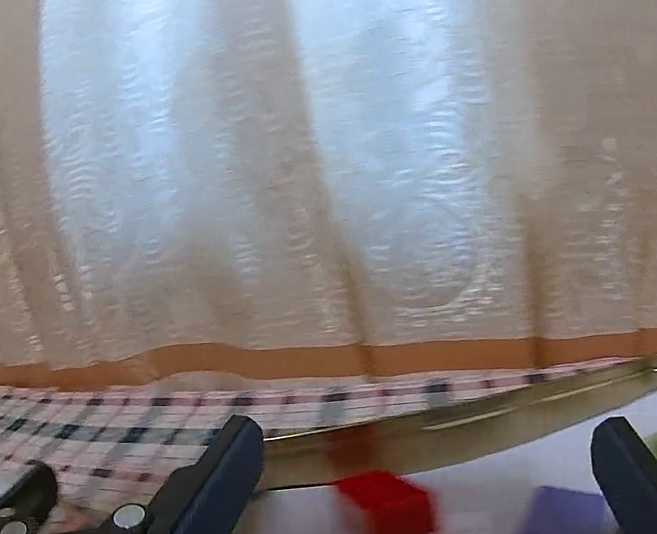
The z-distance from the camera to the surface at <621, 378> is 254 mm.
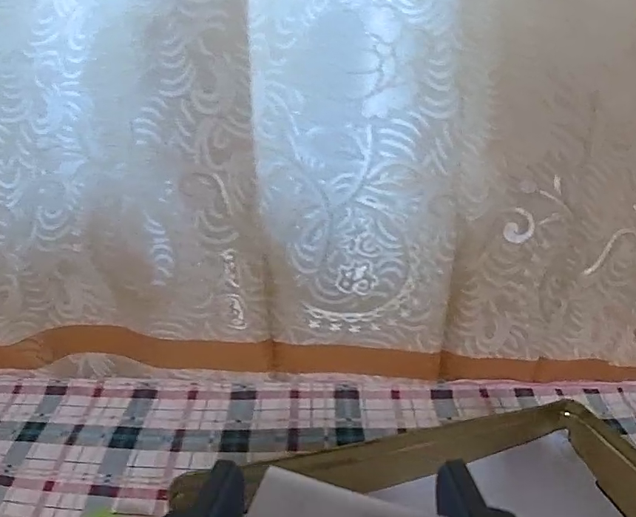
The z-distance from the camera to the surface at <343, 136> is 310 mm.
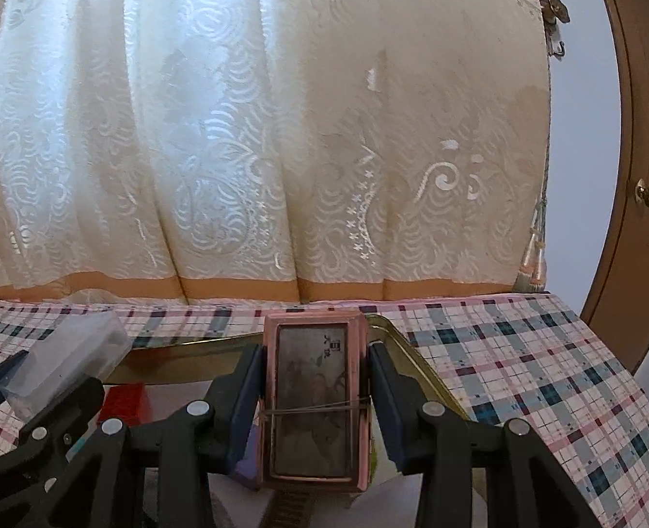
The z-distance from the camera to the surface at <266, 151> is 267 mm.
